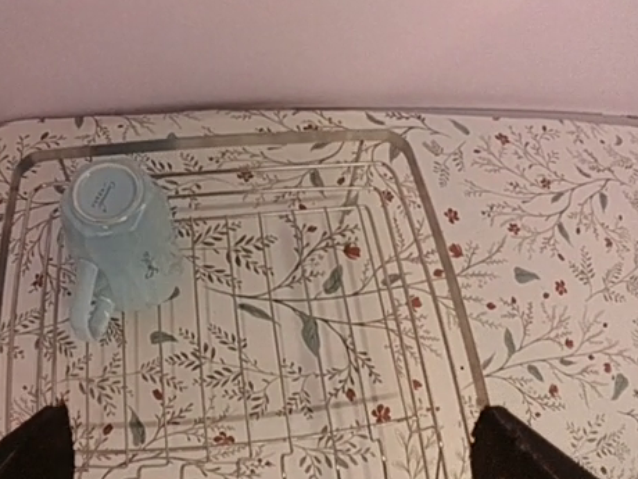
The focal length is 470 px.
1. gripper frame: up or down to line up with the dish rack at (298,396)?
down
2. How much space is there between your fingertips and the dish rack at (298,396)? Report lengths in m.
~0.284 m
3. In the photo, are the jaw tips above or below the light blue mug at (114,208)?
below
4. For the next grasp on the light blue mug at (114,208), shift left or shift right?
left
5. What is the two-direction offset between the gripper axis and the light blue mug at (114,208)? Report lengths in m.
0.098 m left, then 0.039 m down
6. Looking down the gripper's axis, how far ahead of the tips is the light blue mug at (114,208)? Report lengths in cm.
~18.8 cm
